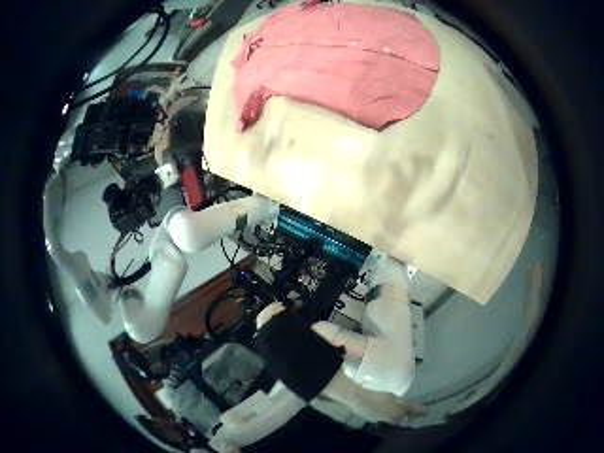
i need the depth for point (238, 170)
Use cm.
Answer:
About 47.7 cm
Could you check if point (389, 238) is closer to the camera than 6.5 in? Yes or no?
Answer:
No
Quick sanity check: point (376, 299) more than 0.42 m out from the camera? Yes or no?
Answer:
No
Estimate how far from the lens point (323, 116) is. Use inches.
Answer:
About 10.7 in
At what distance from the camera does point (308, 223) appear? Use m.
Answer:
About 0.451 m
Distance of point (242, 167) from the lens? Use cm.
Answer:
About 46.1 cm
